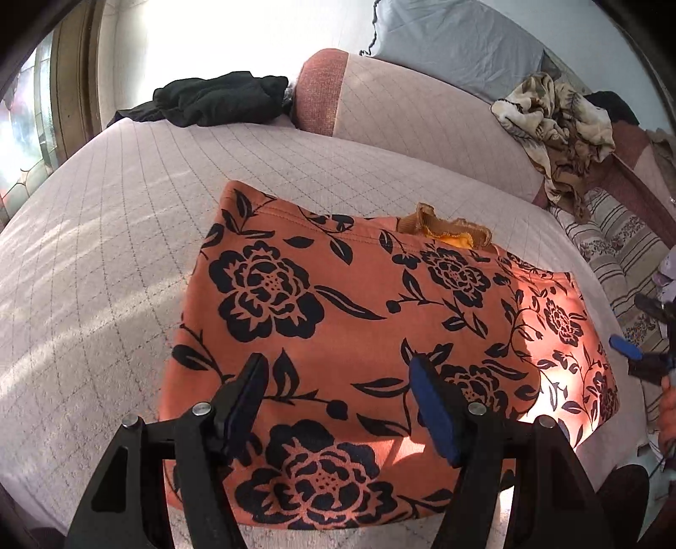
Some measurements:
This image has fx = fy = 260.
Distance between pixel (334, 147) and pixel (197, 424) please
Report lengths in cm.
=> 48.6 centimetres
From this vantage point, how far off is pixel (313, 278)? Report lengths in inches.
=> 7.3 inches
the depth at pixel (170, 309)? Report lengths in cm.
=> 16.3 centimetres
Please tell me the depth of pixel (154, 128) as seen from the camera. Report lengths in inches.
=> 14.2 inches
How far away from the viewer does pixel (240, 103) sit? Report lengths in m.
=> 0.378 metres
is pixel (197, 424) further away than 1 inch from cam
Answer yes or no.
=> yes
